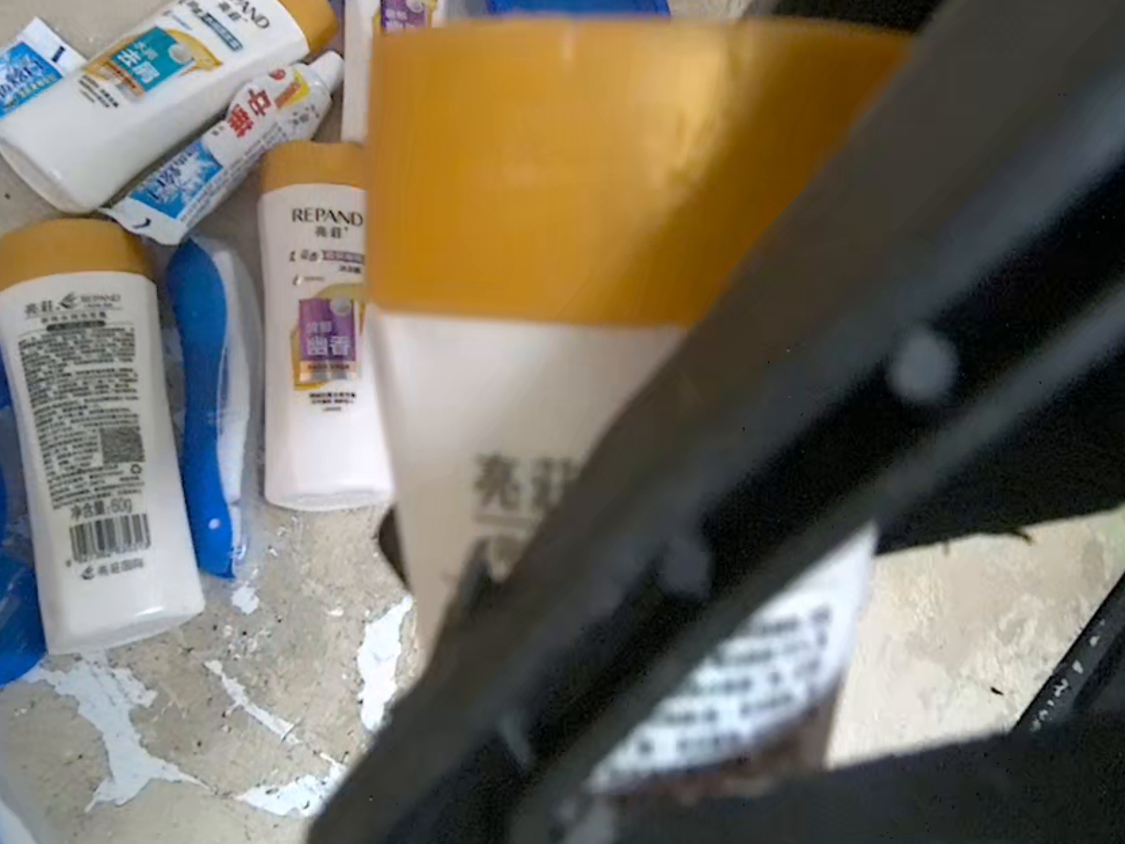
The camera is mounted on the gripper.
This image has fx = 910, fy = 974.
the white bottle at pixel column 79, row 330 size along longest axis	12.0 centimeters
